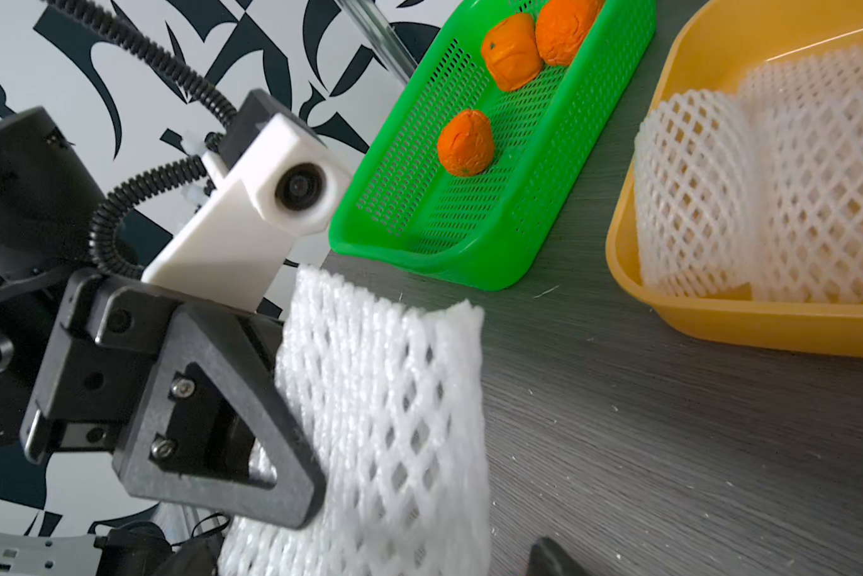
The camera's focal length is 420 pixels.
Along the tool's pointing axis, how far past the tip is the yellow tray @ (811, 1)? ~274mm.
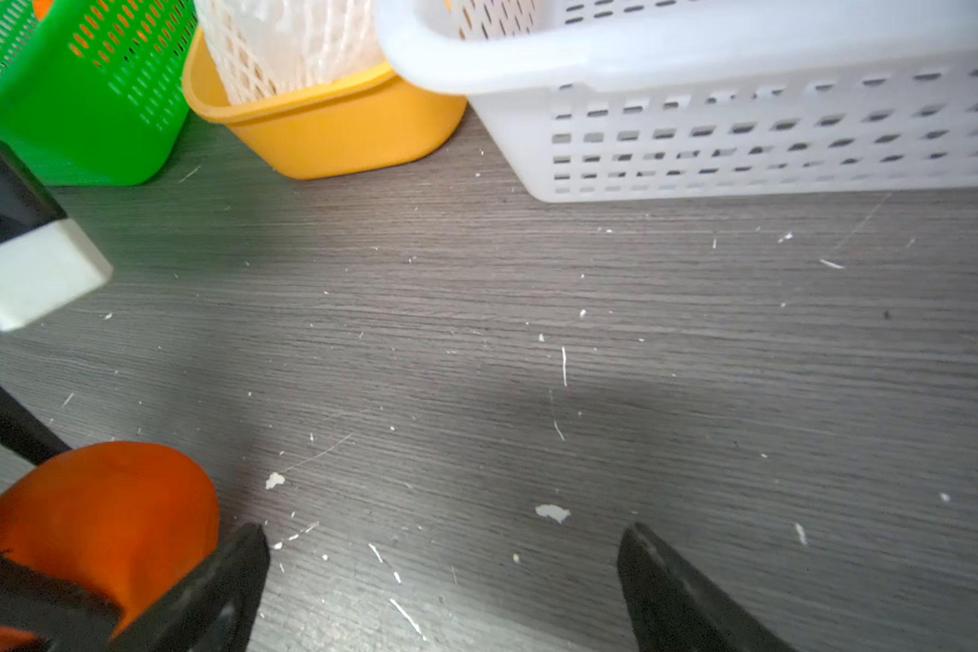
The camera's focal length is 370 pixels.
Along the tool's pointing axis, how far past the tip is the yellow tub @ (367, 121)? ~149mm.
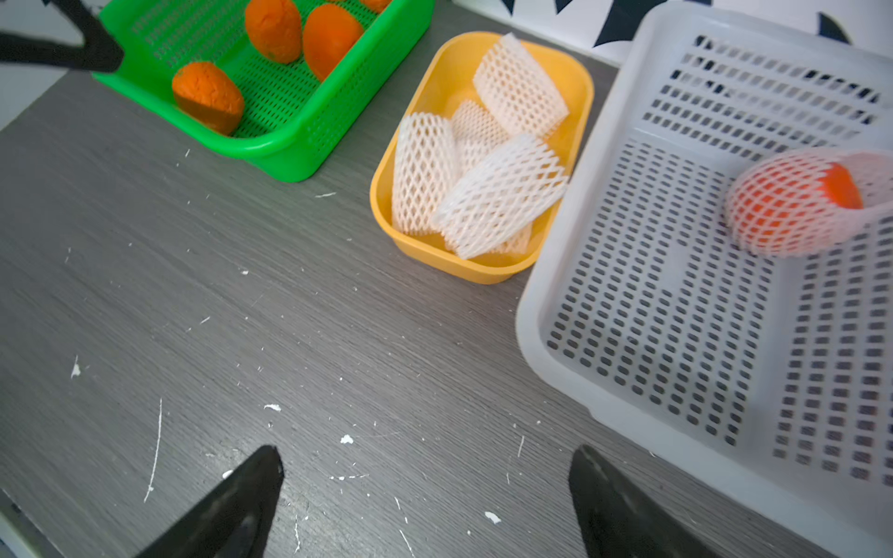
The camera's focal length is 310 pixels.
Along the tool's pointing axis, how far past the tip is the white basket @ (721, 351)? ~166mm.
